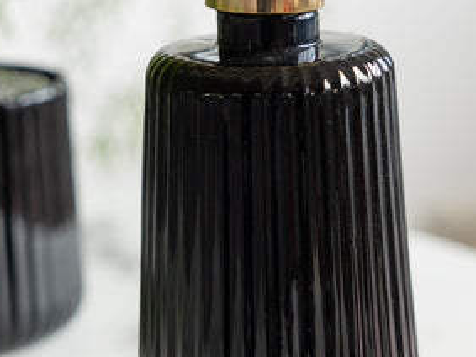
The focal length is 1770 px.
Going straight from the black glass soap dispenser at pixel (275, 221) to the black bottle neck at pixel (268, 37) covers 48 millimeters.
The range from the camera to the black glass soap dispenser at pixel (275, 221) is 449 millimeters.
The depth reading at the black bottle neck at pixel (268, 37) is 457 millimeters.
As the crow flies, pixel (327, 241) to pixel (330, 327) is 23 millimeters.
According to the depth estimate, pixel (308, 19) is 460 millimeters from the camera.
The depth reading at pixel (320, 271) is 453 millimeters.
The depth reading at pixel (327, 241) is 453 millimeters.
